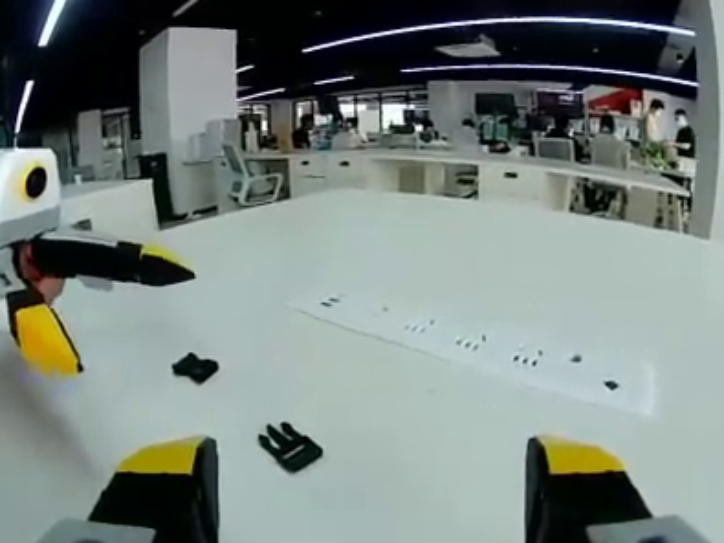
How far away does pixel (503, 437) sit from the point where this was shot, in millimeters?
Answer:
About 168 mm
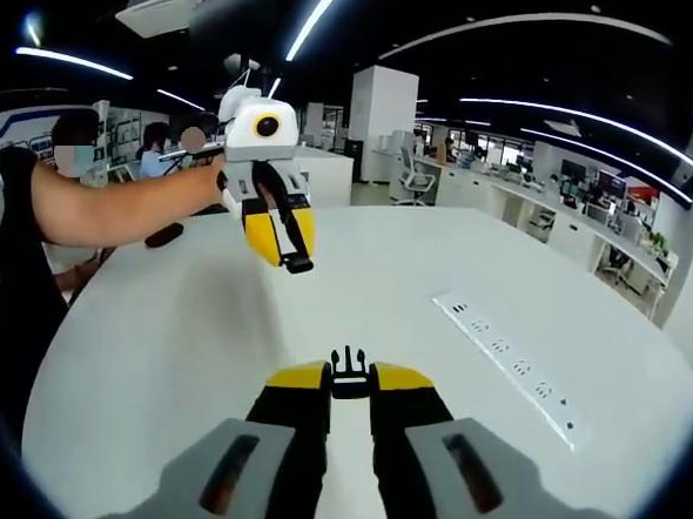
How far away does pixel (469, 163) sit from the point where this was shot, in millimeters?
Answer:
About 3245 mm
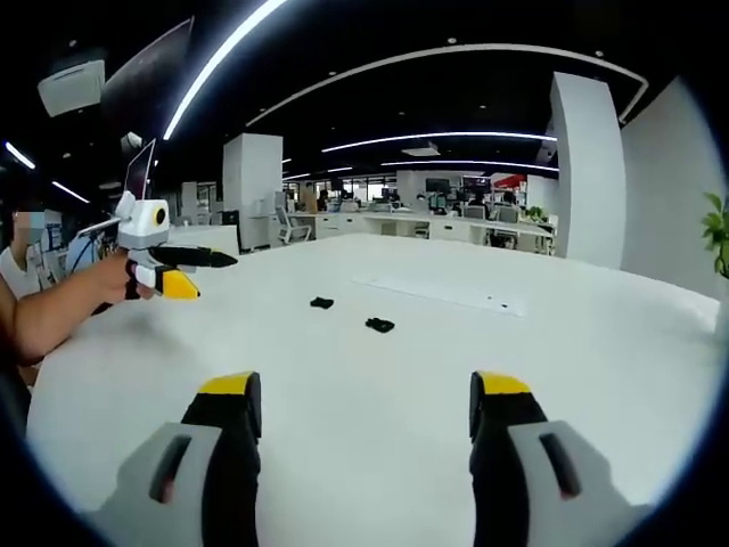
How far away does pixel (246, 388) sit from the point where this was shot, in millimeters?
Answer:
About 84 mm
